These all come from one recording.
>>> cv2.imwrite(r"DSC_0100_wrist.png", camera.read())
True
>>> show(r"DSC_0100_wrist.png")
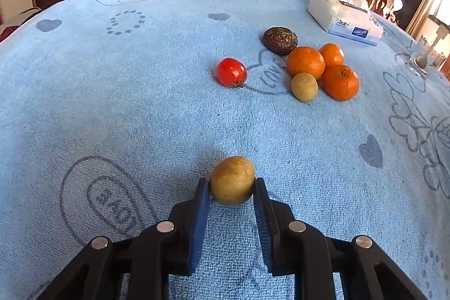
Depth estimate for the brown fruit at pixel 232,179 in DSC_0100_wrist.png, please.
approx. 111 mm
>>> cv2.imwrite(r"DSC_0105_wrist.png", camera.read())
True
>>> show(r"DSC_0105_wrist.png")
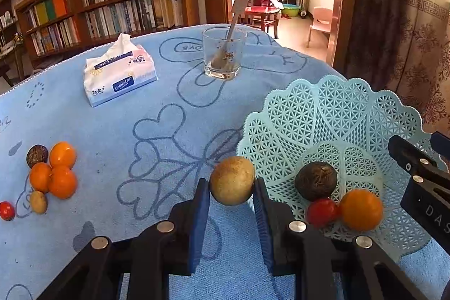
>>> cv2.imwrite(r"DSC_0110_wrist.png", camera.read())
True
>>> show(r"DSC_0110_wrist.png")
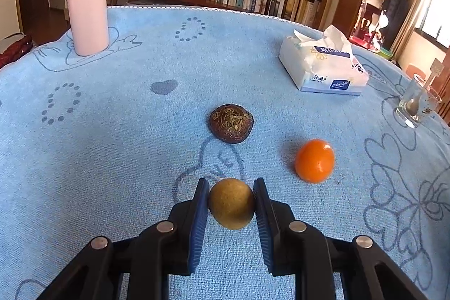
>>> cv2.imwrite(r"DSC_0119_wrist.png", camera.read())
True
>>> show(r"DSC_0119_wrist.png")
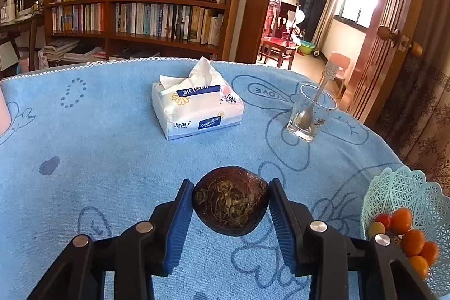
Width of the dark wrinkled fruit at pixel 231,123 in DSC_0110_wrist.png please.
approx. 41 mm
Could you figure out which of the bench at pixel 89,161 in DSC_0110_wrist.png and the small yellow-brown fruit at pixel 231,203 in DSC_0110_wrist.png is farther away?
the bench
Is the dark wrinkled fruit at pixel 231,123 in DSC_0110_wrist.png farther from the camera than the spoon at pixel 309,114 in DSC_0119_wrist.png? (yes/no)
no
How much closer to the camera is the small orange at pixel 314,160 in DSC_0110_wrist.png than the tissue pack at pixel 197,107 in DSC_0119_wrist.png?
128 mm
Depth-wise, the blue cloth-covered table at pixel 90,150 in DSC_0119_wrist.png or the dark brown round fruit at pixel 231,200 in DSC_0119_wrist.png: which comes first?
the dark brown round fruit
